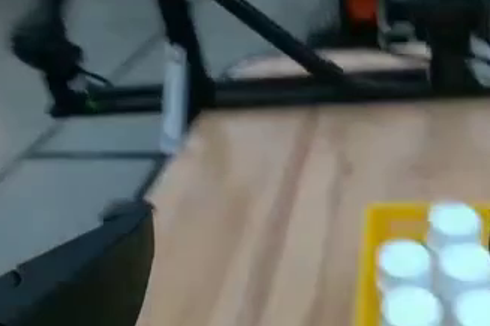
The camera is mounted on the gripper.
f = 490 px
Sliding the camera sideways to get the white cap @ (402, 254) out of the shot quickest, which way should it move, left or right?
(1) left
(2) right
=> (1)
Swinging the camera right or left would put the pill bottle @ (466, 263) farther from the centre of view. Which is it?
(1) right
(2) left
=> (2)
